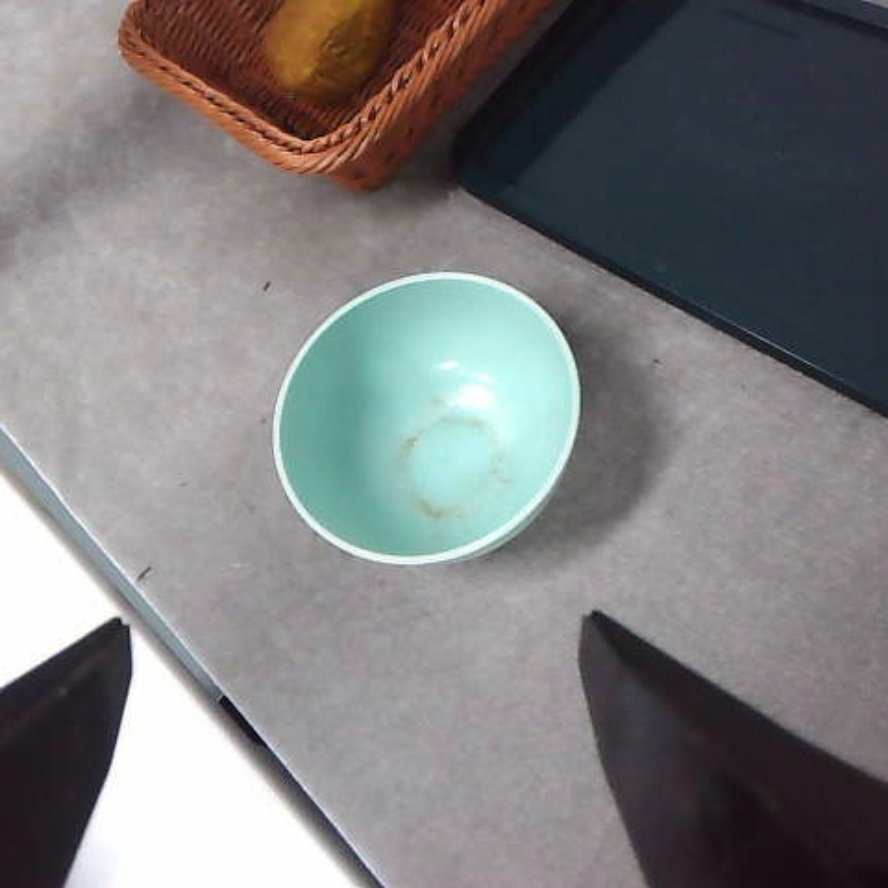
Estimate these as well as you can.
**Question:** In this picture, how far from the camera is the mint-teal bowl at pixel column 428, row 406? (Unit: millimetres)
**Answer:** 373 millimeters

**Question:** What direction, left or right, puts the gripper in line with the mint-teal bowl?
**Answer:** right

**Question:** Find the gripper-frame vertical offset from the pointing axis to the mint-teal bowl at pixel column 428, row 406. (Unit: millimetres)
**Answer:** down by 48 millimeters

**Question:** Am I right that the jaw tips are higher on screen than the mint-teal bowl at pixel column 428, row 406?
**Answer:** no

